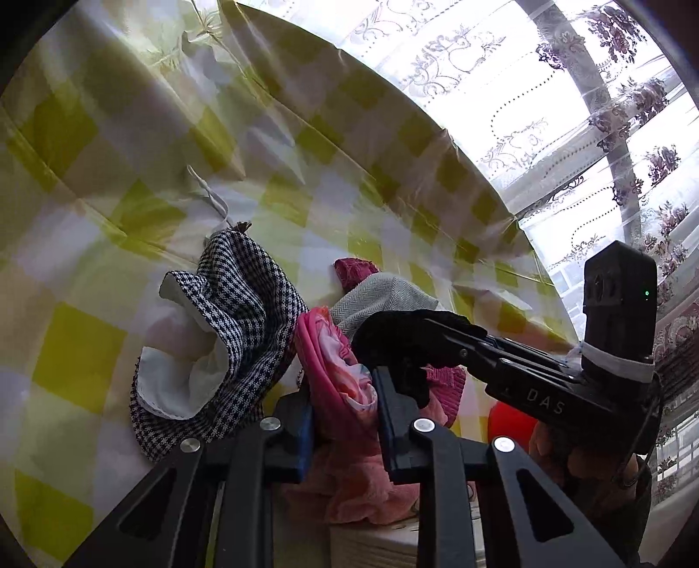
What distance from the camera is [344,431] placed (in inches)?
3.73

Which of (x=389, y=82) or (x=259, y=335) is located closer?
(x=259, y=335)

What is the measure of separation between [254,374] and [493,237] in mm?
538

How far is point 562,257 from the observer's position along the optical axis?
1.978 ft

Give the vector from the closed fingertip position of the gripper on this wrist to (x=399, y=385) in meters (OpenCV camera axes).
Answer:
(0.034, 0.018, 0.031)

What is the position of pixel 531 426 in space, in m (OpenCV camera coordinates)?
(0.245, 0.165, 0.264)

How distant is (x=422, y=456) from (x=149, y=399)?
0.12 metres

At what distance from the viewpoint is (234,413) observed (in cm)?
10.6

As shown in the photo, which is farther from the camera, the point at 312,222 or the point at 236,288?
the point at 312,222

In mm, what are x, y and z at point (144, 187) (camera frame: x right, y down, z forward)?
(-158, -90, 155)

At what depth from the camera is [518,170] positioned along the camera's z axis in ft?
1.41

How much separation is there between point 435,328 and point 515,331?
1.254 feet

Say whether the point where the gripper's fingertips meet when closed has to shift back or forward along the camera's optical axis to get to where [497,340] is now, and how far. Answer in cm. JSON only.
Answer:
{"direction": "forward", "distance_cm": 4.0}

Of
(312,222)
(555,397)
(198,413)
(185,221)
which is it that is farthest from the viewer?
(312,222)

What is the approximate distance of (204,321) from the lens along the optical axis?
3.98 inches

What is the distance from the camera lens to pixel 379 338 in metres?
0.18

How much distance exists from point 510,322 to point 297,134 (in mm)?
471

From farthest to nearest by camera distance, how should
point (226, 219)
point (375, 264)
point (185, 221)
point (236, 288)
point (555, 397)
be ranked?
point (375, 264)
point (226, 219)
point (185, 221)
point (236, 288)
point (555, 397)

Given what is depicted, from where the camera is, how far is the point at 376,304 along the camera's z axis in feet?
0.69

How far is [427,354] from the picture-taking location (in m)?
0.17

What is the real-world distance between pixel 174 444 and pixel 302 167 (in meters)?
0.31

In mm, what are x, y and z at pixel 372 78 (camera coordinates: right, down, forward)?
(41, -320, 289)

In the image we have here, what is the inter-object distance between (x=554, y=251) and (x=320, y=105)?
2.378ft

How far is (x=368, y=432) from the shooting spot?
0.09m

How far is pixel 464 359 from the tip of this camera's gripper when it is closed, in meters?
0.07

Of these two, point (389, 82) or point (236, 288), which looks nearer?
point (236, 288)

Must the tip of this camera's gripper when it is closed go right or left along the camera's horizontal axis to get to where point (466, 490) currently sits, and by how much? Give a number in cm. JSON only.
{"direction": "right", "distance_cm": 3.0}
